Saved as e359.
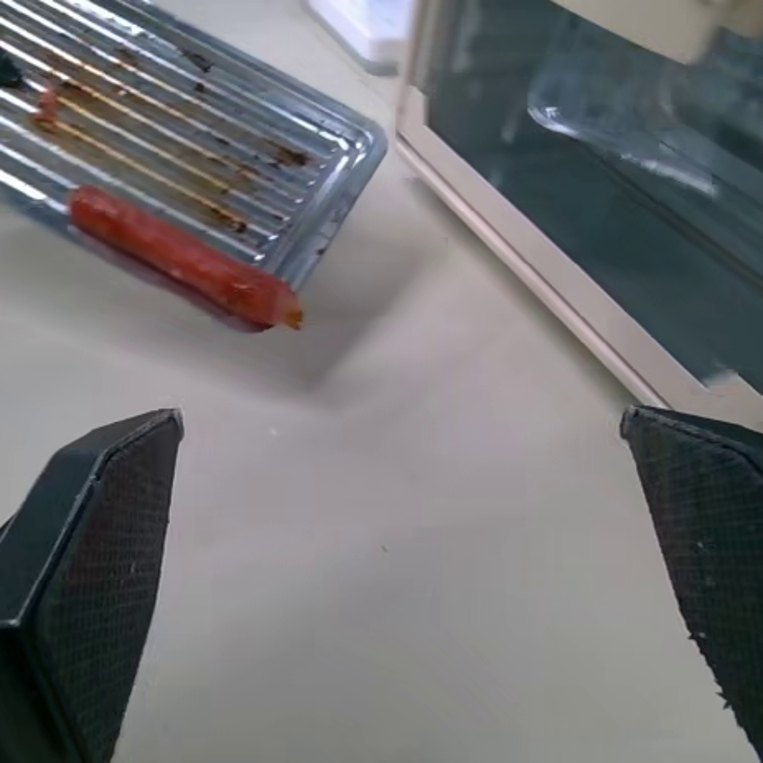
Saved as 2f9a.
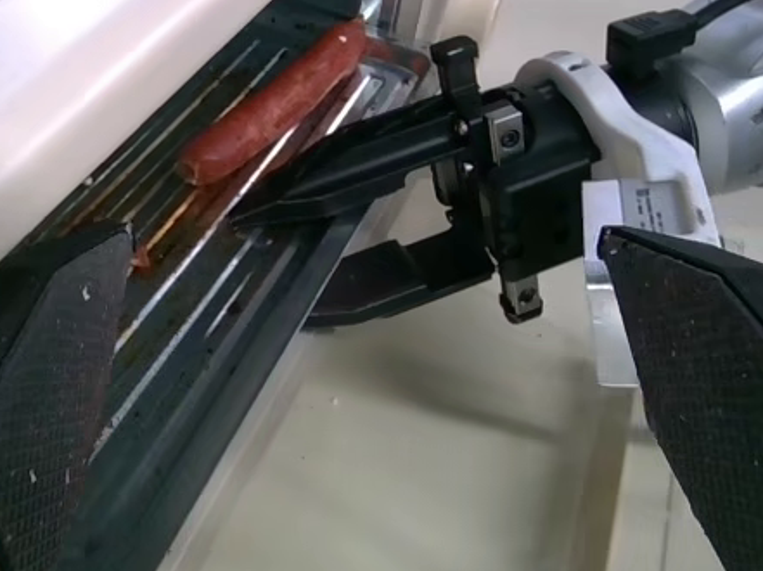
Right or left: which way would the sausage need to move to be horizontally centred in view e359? right
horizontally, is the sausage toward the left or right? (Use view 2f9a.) left
